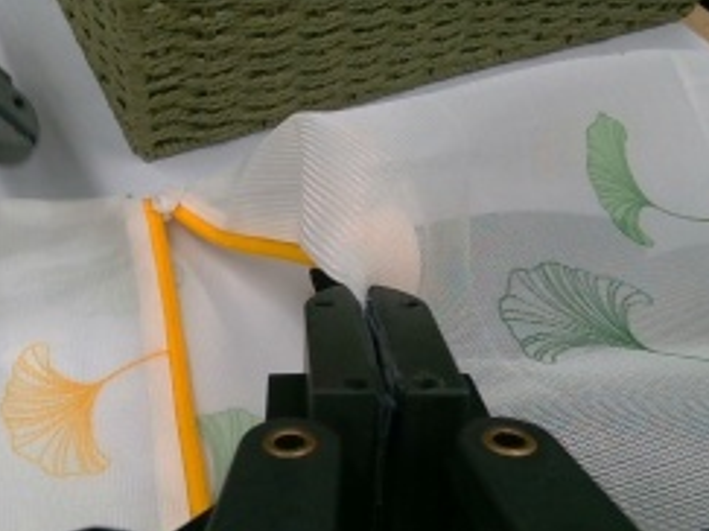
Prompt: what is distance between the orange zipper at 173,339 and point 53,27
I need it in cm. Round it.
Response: 21

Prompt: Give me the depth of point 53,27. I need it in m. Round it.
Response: 0.33

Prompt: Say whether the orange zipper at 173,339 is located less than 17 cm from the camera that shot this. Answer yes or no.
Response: no

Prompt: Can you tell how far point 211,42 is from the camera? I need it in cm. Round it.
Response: 26

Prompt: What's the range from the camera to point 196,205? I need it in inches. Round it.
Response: 10

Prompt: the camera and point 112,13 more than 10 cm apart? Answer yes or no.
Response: yes

